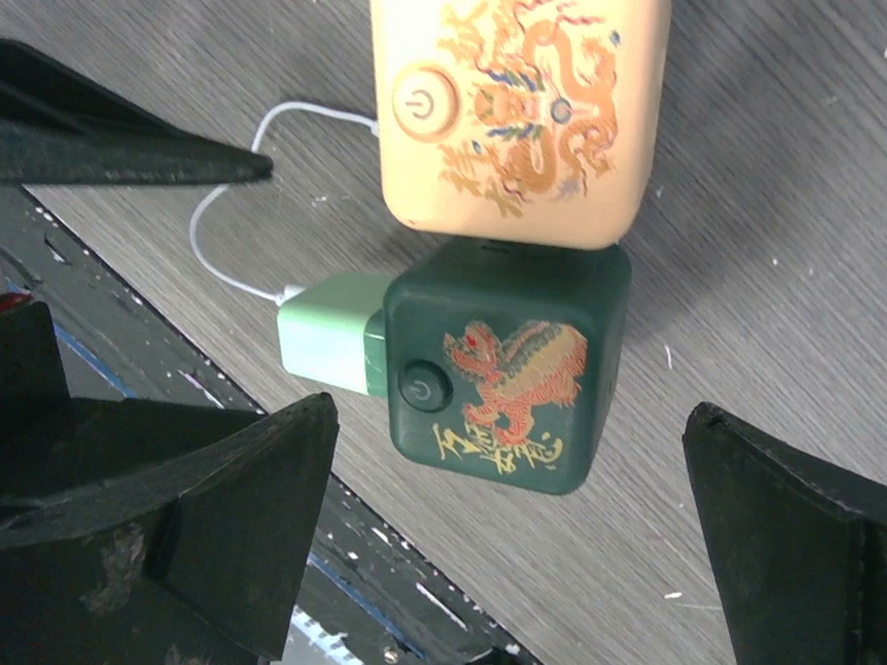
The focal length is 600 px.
Looking at this frame, how far are the fingertips from the dark green socket cube?
Answer: 3 cm.
